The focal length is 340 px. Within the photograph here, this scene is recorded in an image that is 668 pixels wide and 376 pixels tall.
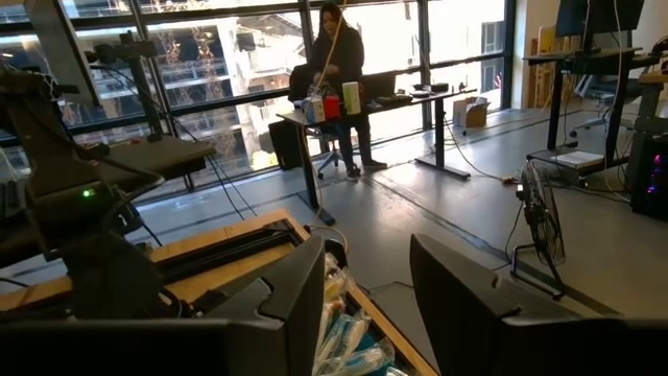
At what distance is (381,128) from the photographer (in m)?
4.298

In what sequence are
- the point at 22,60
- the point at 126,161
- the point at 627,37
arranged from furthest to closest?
the point at 22,60 > the point at 627,37 > the point at 126,161

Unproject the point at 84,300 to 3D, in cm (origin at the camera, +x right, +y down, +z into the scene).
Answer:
(-21.1, 9.2, 27.3)

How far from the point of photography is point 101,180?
36.3 centimetres

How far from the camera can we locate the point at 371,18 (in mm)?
3917

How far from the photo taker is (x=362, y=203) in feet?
9.524

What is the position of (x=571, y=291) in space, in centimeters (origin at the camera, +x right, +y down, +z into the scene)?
(113.4, 51.4, 164.0)

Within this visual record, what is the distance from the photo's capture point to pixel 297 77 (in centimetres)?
297.4

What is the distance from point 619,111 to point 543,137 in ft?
4.566

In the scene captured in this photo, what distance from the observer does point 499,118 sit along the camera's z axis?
488.4 centimetres

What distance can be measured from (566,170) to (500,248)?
46.95 inches

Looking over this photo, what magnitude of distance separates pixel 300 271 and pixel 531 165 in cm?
196.3

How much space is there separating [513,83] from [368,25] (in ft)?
8.706

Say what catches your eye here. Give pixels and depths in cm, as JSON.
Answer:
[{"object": "person", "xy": [334, 52], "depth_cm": 275.0}]

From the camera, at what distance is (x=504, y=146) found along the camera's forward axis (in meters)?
3.742

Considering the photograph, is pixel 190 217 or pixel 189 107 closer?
pixel 190 217

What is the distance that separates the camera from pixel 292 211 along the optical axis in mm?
2874

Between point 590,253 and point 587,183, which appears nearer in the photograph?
point 590,253
